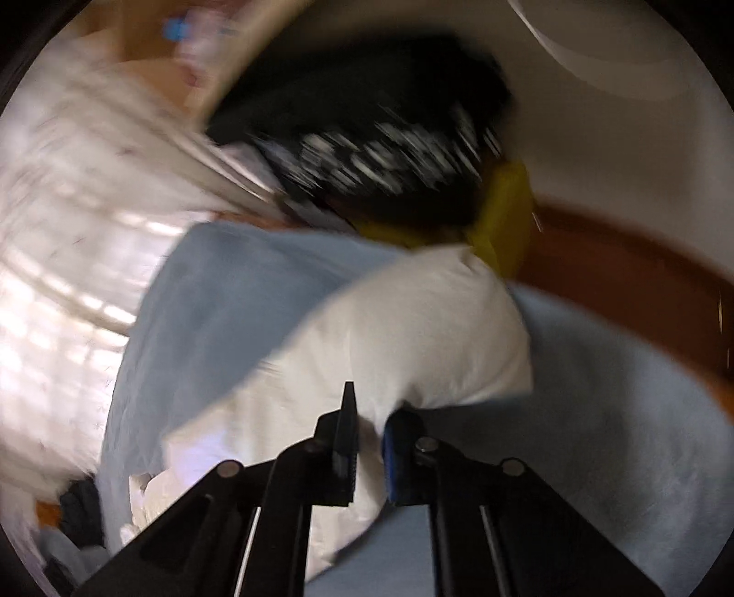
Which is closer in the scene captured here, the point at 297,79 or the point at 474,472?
the point at 474,472

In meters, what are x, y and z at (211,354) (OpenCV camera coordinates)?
(-0.214, 0.050, 0.339)

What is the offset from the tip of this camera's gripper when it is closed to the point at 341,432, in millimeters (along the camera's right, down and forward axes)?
(-10, 2, -41)

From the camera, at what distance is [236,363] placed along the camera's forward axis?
0.293 m

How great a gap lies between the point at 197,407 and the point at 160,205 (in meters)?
0.892

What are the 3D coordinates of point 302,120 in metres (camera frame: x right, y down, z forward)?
(-0.132, -0.393, 0.453)

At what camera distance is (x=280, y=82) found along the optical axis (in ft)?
1.320

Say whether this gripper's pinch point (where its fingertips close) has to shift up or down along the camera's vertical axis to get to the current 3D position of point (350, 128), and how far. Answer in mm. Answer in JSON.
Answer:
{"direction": "up", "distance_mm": 382}

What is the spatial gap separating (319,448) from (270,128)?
2.198ft

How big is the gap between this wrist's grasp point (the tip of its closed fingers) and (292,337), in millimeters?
147

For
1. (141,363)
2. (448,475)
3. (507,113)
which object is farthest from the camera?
(141,363)

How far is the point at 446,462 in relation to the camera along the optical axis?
0.069m

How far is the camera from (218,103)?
490mm

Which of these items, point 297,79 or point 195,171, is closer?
point 297,79

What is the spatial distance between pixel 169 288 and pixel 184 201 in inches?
15.31

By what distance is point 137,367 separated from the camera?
0.620 meters

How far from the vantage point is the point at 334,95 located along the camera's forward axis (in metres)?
0.374

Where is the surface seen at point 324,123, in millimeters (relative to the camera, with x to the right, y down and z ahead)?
(-84, -371, 443)

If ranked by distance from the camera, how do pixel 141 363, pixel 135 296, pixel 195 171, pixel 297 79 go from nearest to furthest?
pixel 297 79
pixel 141 363
pixel 195 171
pixel 135 296

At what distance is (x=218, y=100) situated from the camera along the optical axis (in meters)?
0.470

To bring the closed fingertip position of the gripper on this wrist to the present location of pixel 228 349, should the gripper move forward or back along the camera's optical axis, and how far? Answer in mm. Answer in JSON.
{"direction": "forward", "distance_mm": 187}

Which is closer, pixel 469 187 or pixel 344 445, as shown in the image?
pixel 344 445

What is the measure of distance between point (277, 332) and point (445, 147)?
41.9 cm

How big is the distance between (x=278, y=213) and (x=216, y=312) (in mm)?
859

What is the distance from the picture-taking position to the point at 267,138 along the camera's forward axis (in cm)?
55.3

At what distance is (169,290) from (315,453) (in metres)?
0.781

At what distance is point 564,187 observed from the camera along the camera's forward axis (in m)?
0.585
